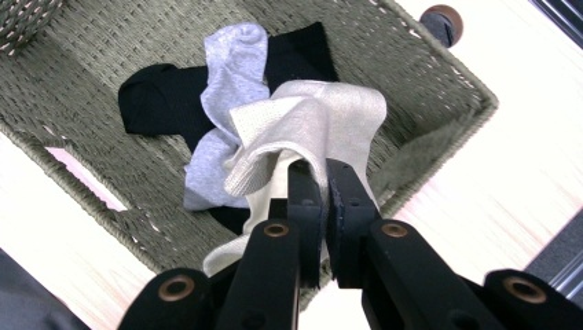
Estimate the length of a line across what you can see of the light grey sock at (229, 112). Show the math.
Physical size ≈ 18.4 cm
Edges: (216, 205), (243, 24)
Apparent size = √((243 - 216)² + (205 - 24)²) = 183 px
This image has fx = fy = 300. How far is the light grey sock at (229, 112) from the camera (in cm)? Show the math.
Distance from the camera = focal length × physical size / apparent size = 300 × 18.4 / 183 = 30.2 cm
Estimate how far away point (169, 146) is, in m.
0.33
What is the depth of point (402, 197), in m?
0.21
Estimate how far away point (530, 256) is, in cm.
32.9
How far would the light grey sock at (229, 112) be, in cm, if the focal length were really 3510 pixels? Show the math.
Distance from the camera = focal length × physical size / apparent size = 3510 × 18.4 / 183 = 352.9 cm
